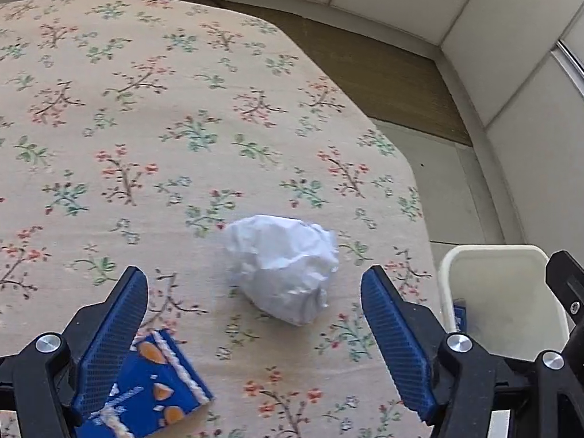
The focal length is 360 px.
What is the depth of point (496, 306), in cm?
40.6
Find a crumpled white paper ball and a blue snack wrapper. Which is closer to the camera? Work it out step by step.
Crumpled white paper ball: pixel (283, 273), depth ≈ 20.6 cm
Blue snack wrapper: pixel (147, 393), depth ≈ 17.8 cm
Compare the depths: 17.8 < 20.6
Closer: blue snack wrapper
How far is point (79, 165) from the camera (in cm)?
27.2
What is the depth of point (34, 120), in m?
0.28
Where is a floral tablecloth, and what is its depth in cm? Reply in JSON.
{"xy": [72, 129], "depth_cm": 28.8}
